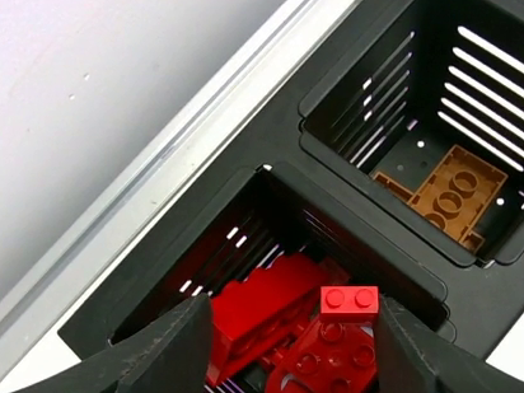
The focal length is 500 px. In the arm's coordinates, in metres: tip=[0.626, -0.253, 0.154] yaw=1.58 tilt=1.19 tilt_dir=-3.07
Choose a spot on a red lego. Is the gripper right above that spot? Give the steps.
Red lego: at (266, 308)
Spot straight below the gripper: (321, 339)
Error right in the image ≈ -0.020 m
Error up in the image ≈ 0.011 m
Image right, in the arm's axes = (cos(yaw), sin(yaw)) = (cos(1.58), sin(1.58)) = (-0.009, 1.000)
Image up, in the arm's axes = (-sin(yaw), cos(yaw)) = (-1.000, -0.009)
Move = error right × image right + error up × image up = -0.020 × (-0.009, 1.000) + 0.011 × (-1.000, -0.009) = (-0.011, -0.020) m
Goal = tip + move = (0.626, -0.253) + (-0.011, -0.020) = (0.615, -0.273) m
Distance to move = √((-0.011)² + (-0.020)²) = 0.023 m
Lined up (within 0.02 m)? 0.023 ≥ 0.02, so no
